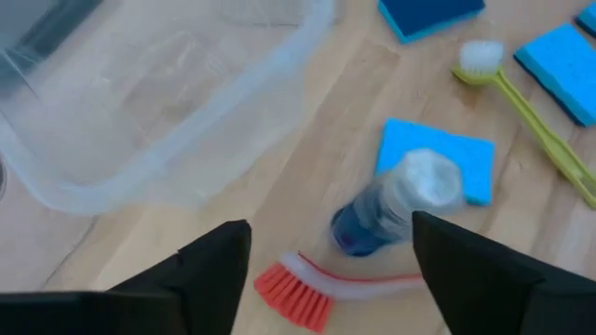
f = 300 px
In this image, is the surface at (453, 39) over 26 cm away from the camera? Yes
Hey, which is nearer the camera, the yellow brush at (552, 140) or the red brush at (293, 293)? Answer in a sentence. The yellow brush at (552, 140) and the red brush at (293, 293) differ in depth, and the closer of them is the red brush.
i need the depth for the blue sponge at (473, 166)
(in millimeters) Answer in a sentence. In camera coordinates, the blue sponge at (473, 166) has a depth of 278 mm.
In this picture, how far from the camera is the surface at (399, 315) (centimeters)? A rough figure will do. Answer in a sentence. From where the picture was taken, the surface at (399, 315) is about 26 cm away.
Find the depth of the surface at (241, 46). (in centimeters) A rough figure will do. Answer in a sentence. Along the camera's viewing axis, the surface at (241, 46) is 34 cm out.
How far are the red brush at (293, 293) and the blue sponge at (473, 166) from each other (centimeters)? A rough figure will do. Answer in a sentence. The segment joining the red brush at (293, 293) and the blue sponge at (473, 166) has a length of 20 cm.
